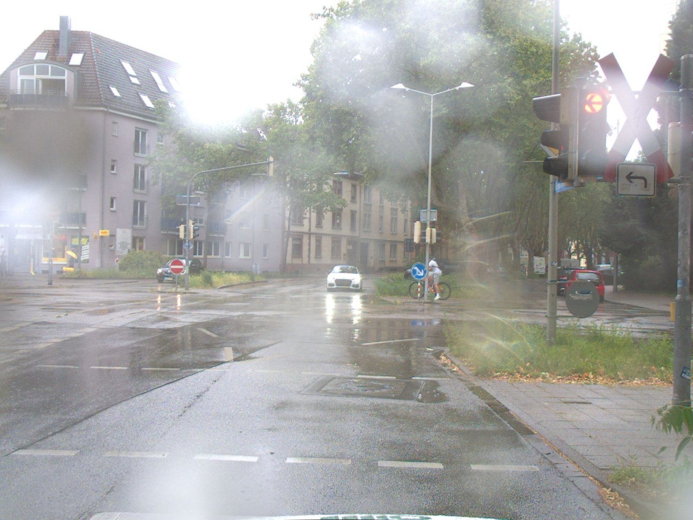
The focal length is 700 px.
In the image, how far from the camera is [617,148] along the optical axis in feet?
23.1

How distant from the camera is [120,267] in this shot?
1910 inches

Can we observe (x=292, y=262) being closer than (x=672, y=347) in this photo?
No

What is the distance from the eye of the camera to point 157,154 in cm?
5732

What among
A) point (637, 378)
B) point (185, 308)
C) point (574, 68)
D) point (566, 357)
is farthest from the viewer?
point (185, 308)

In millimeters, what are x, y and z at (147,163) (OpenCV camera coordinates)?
(-16100, -7467, 56516)

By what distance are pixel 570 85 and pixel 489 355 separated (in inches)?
148

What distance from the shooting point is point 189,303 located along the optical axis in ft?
97.6

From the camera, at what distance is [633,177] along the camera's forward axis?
7053 mm

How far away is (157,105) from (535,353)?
164 ft

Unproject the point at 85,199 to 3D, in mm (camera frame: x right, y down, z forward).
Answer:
(-19637, -4322, 52392)

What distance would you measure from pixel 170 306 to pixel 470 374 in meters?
22.2

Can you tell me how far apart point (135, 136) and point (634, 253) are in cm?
3758

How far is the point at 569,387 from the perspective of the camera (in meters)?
8.64

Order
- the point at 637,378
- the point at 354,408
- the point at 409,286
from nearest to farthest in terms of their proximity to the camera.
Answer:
1. the point at 637,378
2. the point at 354,408
3. the point at 409,286

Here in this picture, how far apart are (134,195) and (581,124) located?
52.0 meters

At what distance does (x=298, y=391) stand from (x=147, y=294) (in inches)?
899

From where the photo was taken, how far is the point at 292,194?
64.4 meters

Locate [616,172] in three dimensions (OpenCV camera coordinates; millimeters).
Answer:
(2709, -833, 7028)

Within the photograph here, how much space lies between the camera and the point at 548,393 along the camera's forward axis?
805cm

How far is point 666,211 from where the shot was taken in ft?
133

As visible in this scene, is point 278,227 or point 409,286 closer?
point 409,286
